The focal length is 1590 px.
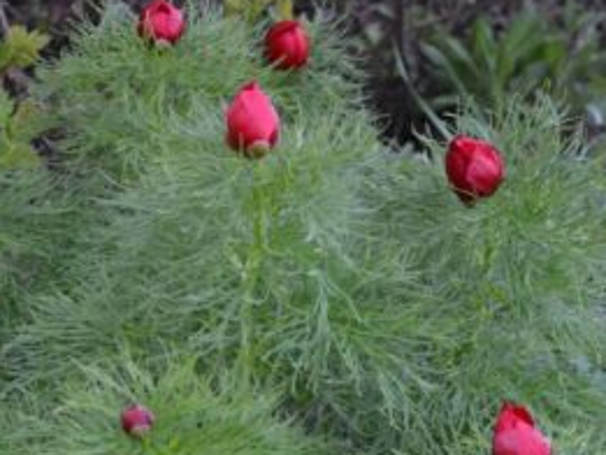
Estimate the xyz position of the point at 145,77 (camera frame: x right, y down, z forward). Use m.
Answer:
(-0.22, -0.21, 2.23)

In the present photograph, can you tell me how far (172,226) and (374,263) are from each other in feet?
0.81

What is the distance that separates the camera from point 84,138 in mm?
2249

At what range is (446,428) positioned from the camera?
75.9 inches

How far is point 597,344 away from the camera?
204cm

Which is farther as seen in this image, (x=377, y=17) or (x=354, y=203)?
(x=377, y=17)

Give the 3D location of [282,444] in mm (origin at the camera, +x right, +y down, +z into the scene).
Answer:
(-23, 237, 1734)

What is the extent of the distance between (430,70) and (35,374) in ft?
6.97

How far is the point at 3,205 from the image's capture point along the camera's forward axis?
2111 millimetres

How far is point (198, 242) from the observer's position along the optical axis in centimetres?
188

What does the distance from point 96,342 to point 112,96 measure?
18.8 inches

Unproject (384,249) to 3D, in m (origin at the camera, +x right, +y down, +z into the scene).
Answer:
(0.10, 0.03, 1.96)

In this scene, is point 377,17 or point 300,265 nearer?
point 300,265

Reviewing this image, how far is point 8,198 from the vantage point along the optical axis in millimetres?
2128

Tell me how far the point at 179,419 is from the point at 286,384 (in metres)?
0.23

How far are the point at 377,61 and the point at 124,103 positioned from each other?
168cm

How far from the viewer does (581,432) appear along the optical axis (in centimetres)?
197

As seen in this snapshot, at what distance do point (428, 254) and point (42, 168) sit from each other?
1.92 feet

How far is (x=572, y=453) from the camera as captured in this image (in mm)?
1807

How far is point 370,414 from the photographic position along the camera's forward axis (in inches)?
77.6

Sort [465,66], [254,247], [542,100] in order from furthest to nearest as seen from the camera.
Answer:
1. [465,66]
2. [542,100]
3. [254,247]

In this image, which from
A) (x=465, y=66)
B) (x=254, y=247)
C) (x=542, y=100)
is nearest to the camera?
(x=254, y=247)

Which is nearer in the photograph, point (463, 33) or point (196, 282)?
point (196, 282)
